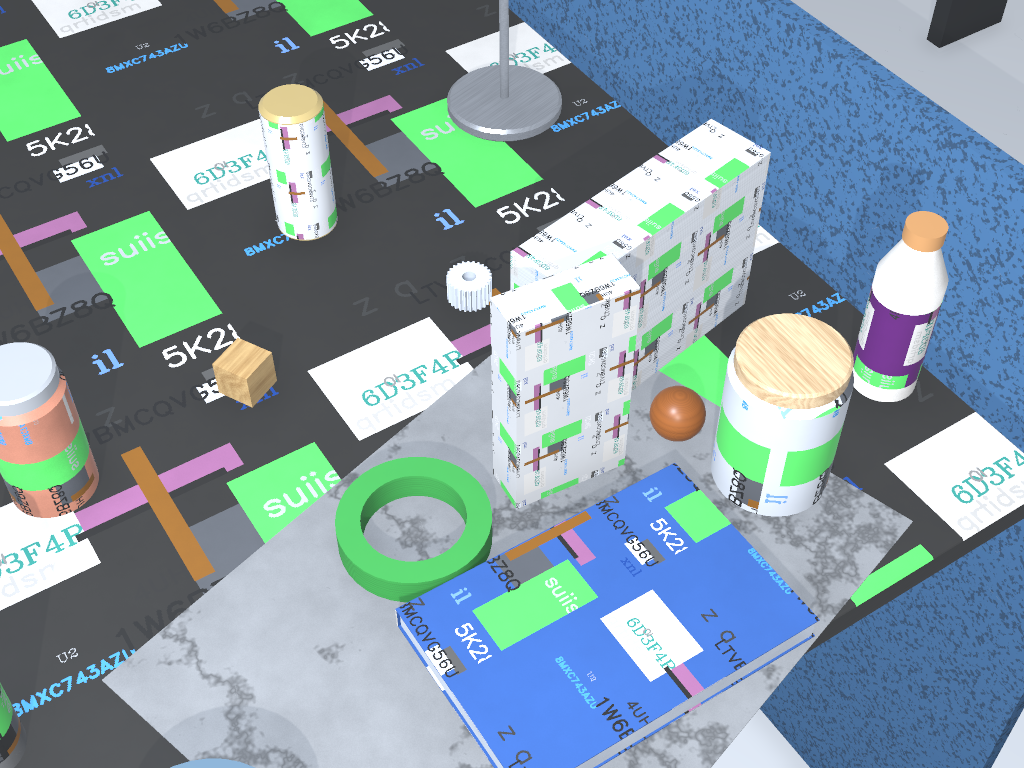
What is the distance between the camera and the jar at (41, 435)? I need it in m. Leave out the unit.
0.945
What is the distance between the camera and the can at (298, 161)? I need it in m. Leave out the unit.
1.147
What is the distance between the camera and the surface at (785, 223)? I need it in m. Leave out the unit.
1.384
What is the distance between the camera and the box at (562, 378)? I need it in m. Leave out the unit.
0.934
